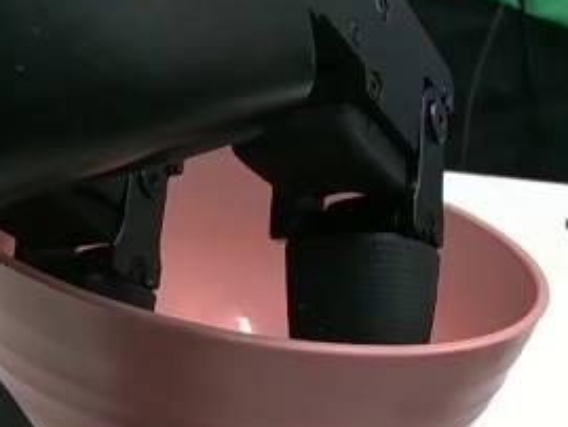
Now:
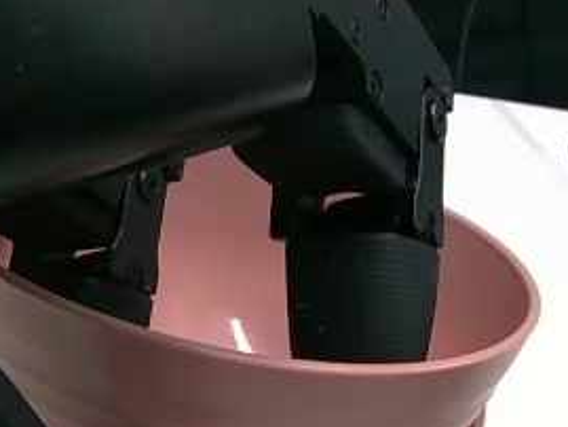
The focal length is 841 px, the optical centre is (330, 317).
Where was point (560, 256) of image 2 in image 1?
[553, 334]
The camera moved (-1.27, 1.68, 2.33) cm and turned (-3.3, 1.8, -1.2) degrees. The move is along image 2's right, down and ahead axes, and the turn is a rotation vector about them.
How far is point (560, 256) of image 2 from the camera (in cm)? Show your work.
Match in image 1: (553, 334)
Lens distortion: small
With the camera's turn undone = (553, 334) rotated by (3.3, -1.8, 1.2) degrees = (525, 290)
Shift in x = 525 - 560 = -35 px
Pixels from centre = 525 - 330 = 195 px
Depth = (focal length × move right - pixels from centre × move ahead) / shift = (841 × (-1.27) - 195 × 2.33) / (-35) = (-1068.07 - 454.35) / (-35) = -1522.42 / (-35) = 43.5 cm
